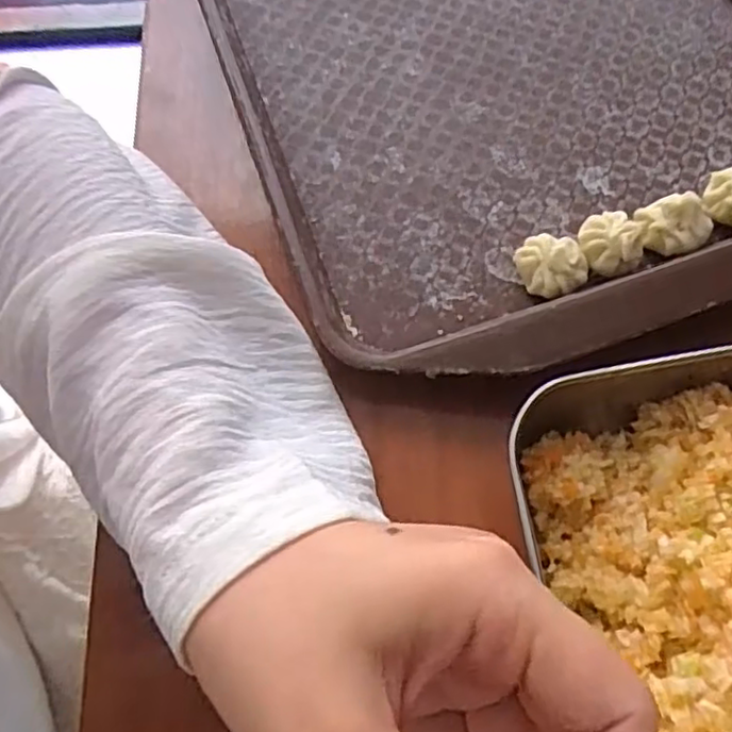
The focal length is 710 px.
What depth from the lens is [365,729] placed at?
16.1cm

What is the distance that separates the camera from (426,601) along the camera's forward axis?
0.172 metres

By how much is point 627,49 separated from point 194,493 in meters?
0.329

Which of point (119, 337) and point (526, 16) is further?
point (526, 16)

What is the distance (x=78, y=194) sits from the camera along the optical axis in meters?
0.264

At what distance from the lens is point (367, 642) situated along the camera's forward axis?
171mm

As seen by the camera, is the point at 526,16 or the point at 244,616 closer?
the point at 244,616

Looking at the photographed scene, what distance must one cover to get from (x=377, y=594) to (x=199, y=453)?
68mm

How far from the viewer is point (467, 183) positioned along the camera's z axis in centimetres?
33.5

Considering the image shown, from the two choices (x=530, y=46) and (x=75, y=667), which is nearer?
(x=530, y=46)

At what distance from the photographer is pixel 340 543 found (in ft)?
0.620

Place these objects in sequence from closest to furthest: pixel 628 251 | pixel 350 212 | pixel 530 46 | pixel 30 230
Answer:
pixel 30 230
pixel 628 251
pixel 350 212
pixel 530 46

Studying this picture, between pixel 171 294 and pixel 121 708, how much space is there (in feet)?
0.449

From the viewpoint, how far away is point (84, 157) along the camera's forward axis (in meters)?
0.276

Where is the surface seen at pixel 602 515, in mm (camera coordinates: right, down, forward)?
(86, 54, 258)

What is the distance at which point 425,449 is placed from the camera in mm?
291

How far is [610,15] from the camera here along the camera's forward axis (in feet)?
1.246

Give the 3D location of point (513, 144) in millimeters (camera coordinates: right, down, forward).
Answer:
(75, -113, 344)

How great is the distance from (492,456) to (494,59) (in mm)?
221

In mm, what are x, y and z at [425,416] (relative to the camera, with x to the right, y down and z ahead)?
(24, 19, 287)

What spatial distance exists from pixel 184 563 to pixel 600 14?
0.363 metres

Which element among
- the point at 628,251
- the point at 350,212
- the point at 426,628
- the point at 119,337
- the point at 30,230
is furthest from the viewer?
the point at 350,212

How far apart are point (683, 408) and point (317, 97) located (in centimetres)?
23.5
